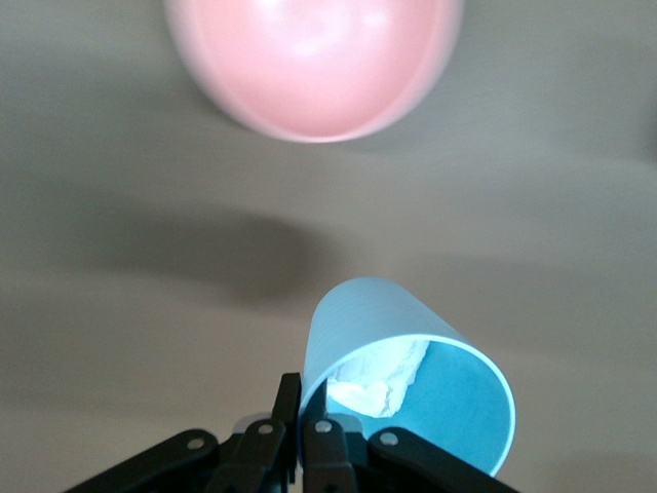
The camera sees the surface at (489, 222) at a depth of 11.5 in.
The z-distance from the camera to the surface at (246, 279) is 11.7 in.
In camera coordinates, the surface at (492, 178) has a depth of 11.1 in.
